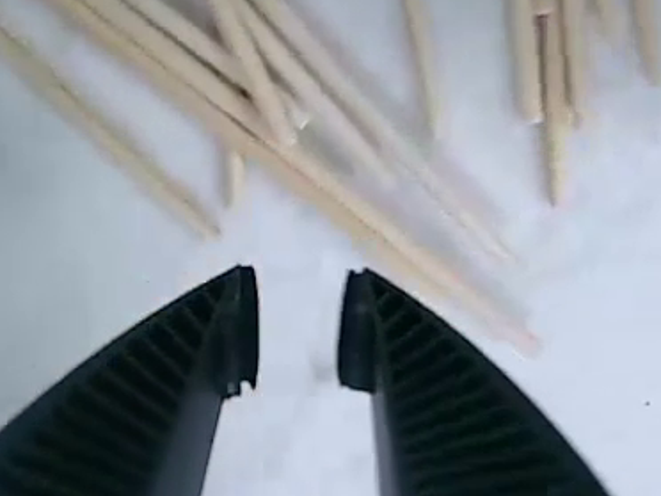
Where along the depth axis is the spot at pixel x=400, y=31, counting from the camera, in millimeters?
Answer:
197
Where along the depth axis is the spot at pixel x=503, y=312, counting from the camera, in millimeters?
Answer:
221
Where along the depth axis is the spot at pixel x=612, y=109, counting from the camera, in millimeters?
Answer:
209
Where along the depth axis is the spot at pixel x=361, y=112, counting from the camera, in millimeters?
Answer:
202
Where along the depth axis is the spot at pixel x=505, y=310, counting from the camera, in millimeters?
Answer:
221
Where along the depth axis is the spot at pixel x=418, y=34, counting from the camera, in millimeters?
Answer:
197
